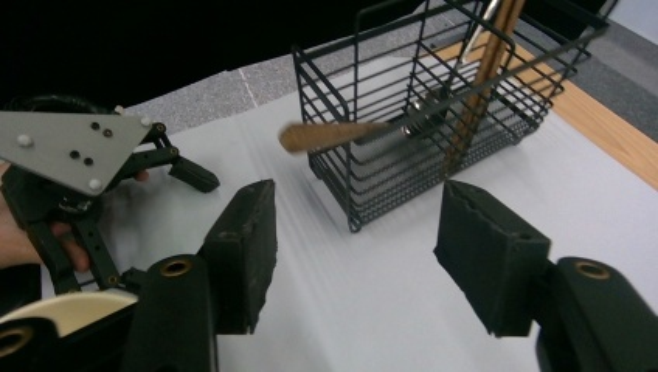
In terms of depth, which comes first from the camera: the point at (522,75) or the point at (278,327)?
The point at (278,327)
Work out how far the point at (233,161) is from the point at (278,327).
6.5 in
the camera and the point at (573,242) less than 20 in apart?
Yes
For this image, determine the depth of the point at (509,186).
12.1 in
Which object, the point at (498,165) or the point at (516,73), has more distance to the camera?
The point at (498,165)
